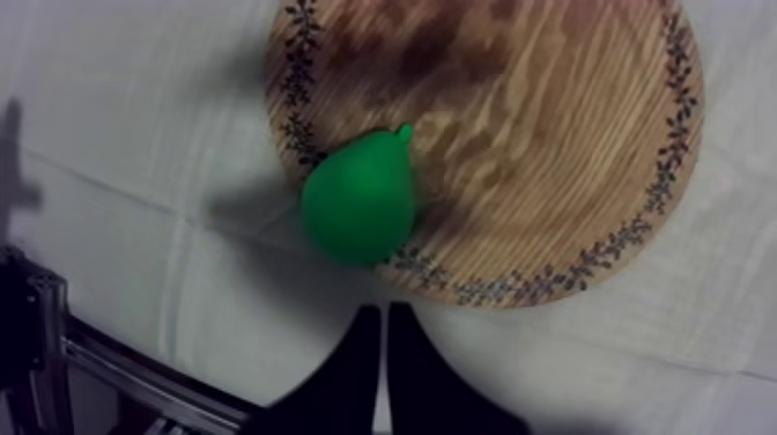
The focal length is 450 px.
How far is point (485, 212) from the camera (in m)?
0.29
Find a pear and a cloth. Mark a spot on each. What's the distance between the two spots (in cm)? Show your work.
Pear: pixel (359, 215), depth ≈ 23.8 cm
Cloth: pixel (139, 104), depth ≈ 29.0 cm
Gap in the image plane ≈ 19.4 cm
Depth gap = 29.0 − 23.8 = 5.2 cm
Distance = √(gap in the image plane² + depth gap²) = √(19.4² + 5.2²) = 20.1 cm
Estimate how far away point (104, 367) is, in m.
0.33
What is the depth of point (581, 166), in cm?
28.6
